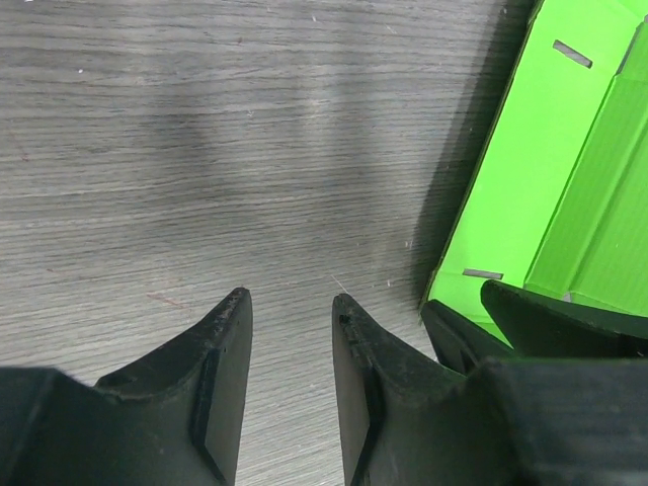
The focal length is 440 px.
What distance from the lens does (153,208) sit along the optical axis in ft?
0.522

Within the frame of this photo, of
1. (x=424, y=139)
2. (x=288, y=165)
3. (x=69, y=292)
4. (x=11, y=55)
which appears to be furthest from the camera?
(x=424, y=139)

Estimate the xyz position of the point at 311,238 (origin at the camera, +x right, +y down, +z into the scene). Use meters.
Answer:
(-0.006, -0.002, 0.196)

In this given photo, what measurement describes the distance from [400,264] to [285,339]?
0.230 ft

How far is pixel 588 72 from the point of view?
0.241 metres

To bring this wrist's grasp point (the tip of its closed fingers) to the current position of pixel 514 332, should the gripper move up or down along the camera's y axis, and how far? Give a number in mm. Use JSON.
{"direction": "down", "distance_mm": 22}

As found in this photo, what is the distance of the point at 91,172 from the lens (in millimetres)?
145

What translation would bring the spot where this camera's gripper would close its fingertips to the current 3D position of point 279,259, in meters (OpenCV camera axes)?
(-0.008, -0.011, 0.043)

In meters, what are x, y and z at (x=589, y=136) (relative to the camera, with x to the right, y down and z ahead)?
(0.150, -0.061, 0.257)

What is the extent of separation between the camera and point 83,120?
0.139 meters

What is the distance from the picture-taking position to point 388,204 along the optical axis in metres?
0.210

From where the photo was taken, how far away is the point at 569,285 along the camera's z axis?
10.47 inches

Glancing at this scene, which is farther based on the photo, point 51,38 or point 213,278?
point 213,278

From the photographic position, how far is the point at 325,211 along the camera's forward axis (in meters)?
0.195

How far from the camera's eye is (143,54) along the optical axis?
14.1cm

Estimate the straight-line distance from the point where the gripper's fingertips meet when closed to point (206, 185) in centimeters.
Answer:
5.5

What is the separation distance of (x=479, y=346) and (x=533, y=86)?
0.139 metres

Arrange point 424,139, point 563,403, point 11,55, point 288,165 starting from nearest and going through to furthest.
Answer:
point 563,403 < point 11,55 < point 288,165 < point 424,139

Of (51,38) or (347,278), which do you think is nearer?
(51,38)

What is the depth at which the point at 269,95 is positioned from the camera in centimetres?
16.5

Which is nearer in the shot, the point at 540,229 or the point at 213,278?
the point at 213,278

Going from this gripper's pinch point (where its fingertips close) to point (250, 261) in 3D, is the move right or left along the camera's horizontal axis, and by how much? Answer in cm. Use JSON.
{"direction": "left", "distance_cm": 2.0}

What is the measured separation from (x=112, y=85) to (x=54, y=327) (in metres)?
0.091

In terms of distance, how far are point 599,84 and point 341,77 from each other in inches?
6.40

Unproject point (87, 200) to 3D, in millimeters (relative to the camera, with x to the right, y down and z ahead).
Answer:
(-83, -15, 147)

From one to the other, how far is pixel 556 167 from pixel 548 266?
0.194 feet
